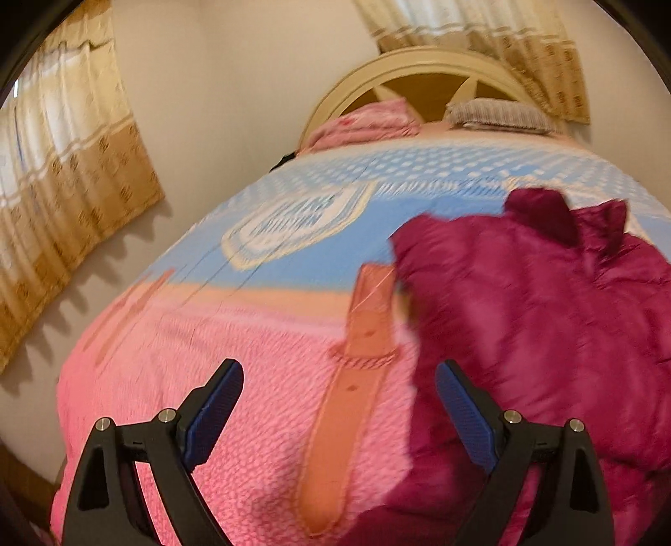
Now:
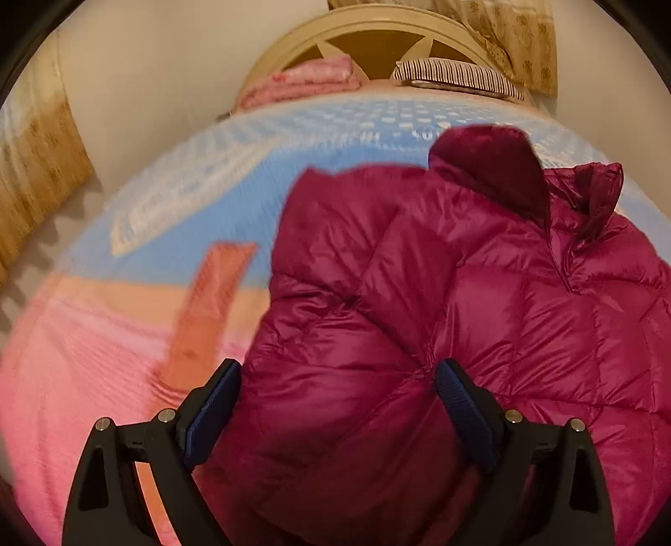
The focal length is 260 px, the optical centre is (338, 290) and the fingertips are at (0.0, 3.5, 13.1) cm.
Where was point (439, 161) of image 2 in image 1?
[513, 213]
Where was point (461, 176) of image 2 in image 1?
[528, 223]
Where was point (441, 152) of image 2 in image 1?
[514, 207]
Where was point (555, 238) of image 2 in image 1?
[588, 258]
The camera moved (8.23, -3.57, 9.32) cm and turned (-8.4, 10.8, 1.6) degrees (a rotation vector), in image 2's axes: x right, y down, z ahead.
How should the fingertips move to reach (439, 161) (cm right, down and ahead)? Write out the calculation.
Same point in image 1: (513, 213)
Lens distortion: too large to triangulate
Depth ≈ 18.5 cm
Right of the camera ≈ 8.3 cm
Down from the camera ≈ -10.7 cm
Offset = (right, down, depth) − fingertips = (8.3, -10.7, 18.5) − (0.0, 3.5, 13.1) = (8.3, -14.2, 5.4) cm
Would closing now pinch that exact spot? no
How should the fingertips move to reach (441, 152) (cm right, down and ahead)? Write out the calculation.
Same point in image 1: (514, 207)
Lens distortion: too large to triangulate
Depth ≈ 18.1 cm
Right of the camera ≈ 8.5 cm
Down from the camera ≈ -11.5 cm
Offset = (right, down, depth) − fingertips = (8.5, -11.5, 18.1) − (0.0, 3.5, 13.1) = (8.5, -15.0, 5.0) cm
Would closing now pinch that exact spot? no
